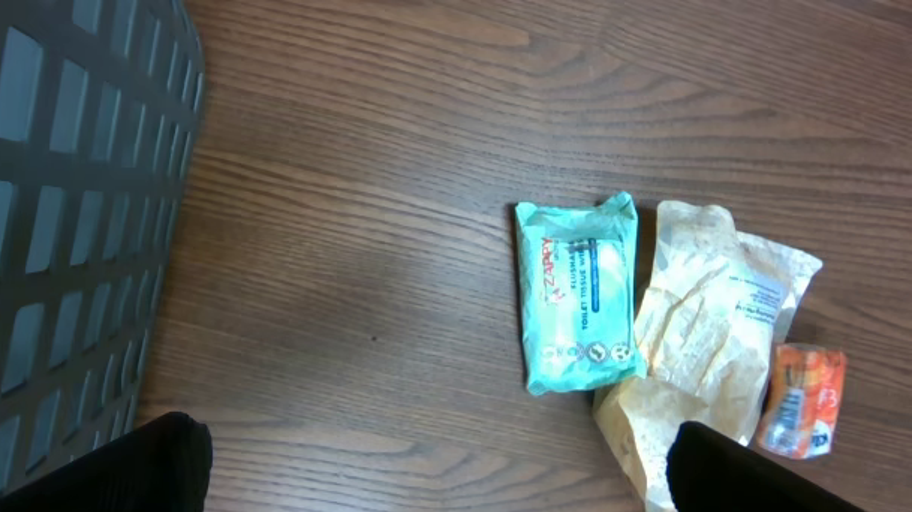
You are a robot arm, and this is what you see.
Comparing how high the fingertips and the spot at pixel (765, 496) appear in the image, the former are higher.
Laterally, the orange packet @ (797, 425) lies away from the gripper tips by 9.4 inches to the right.
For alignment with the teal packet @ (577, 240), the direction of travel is right.
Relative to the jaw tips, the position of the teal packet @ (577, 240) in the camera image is higher.
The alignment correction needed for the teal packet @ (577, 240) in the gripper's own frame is 3.5 inches to the right and 1.8 inches down.
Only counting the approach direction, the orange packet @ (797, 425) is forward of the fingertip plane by 6.6 inches.
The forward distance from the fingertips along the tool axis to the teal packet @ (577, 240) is 8.4 inches.
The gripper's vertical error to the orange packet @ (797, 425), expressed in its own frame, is 6.2 inches down.
